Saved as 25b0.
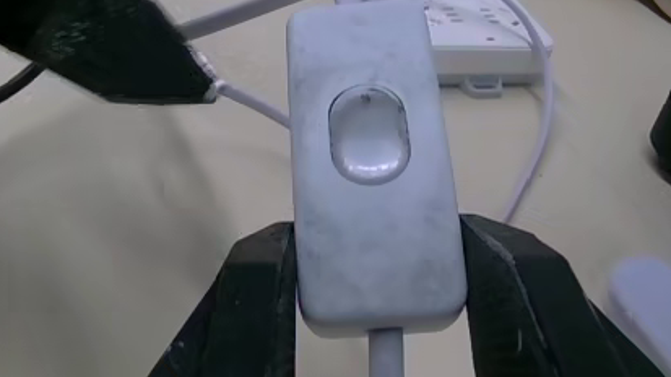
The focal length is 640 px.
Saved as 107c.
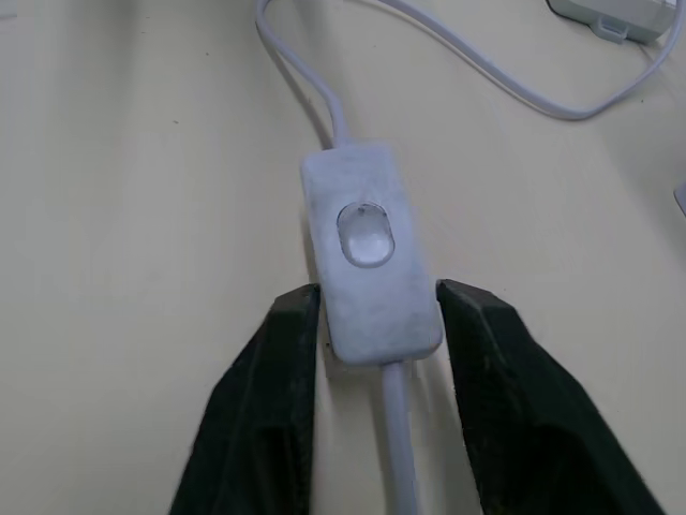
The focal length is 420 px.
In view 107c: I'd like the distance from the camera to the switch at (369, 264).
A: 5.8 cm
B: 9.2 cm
B
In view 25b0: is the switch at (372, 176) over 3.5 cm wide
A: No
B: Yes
A
